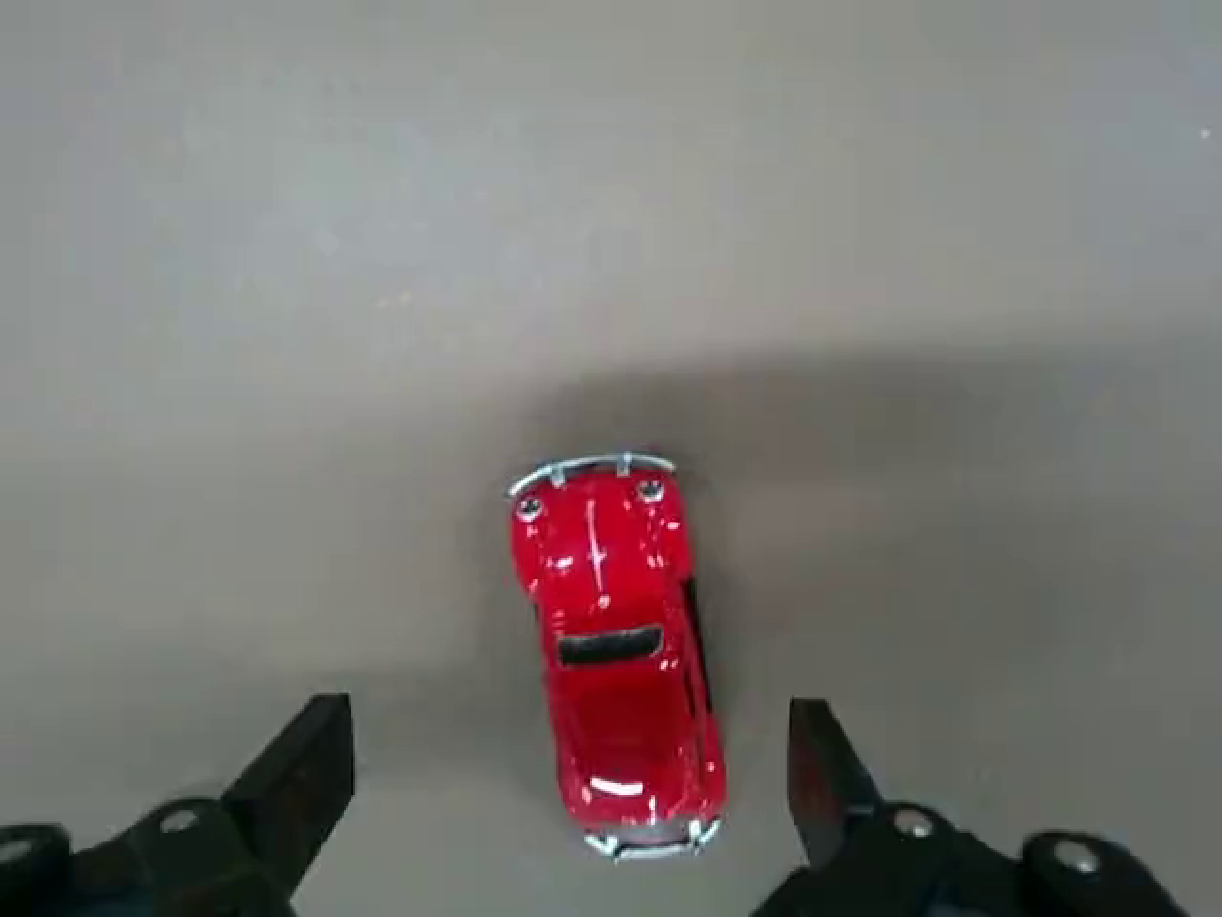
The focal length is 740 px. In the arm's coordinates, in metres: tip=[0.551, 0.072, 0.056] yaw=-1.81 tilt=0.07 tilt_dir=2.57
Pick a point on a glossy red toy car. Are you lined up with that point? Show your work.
Glossy red toy car: pixel (596, 524)
Going straight down, the gripper lands at: (585, 648)
Offset right in the image ≈ 0.002 m
Offset up in the image ≈ 0.030 m
Image right, in the arm's axes = (cos(yaw), sin(yaw)) = (cos(-1.81), sin(-1.81)) = (-0.237, -0.972)
Image up, in the arm's axes = (-sin(yaw), cos(yaw)) = (0.972, -0.237)
Move = offset right × image right + offset up × image up = 0.002 × (-0.237, -0.972) + 0.030 × (0.972, -0.237) = (0.029, -0.009) m
Target = tip + move = (0.551, 0.072) + (0.029, -0.009) = (0.580, 0.063) m
Distance to move = √(0.029² + (-0.009)²) = 0.030 m
Lined up (within 0.02 m)? 0.030 ≥ 0.02, so no
